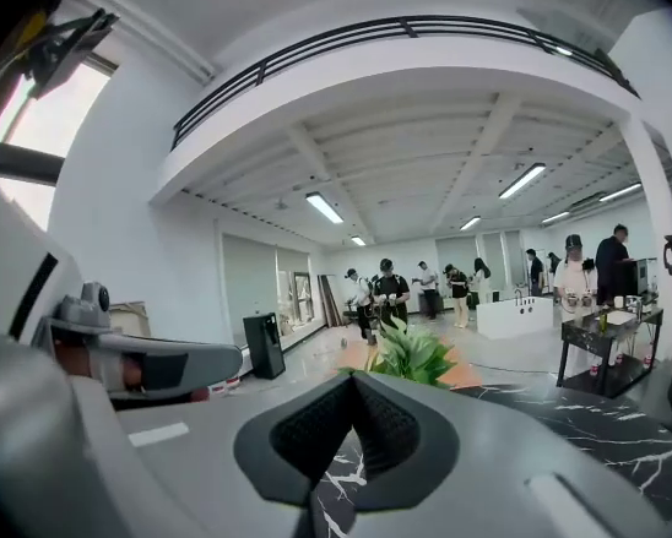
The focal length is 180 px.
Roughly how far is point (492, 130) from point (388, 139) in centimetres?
113.4

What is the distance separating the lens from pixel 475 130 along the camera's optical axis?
146.8 cm

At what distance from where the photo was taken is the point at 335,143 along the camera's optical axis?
1.835 meters

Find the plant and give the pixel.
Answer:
[412, 348]

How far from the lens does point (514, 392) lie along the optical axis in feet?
1.140

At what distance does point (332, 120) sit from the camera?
1.506m

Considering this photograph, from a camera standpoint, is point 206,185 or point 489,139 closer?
point 489,139

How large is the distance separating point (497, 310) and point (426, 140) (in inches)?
124.16

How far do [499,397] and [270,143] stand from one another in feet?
8.070

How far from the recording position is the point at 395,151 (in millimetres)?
1979

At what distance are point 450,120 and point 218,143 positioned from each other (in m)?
2.164

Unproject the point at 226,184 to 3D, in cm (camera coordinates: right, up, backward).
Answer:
(-148.8, 114.4, -225.5)

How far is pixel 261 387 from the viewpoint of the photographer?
2.522 meters

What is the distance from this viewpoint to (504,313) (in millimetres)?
2583

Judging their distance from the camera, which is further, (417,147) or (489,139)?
(417,147)

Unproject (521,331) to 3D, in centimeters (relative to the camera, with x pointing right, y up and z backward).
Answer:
(348.8, -114.2, -237.6)

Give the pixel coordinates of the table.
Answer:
(602,436)

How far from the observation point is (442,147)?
1848 mm
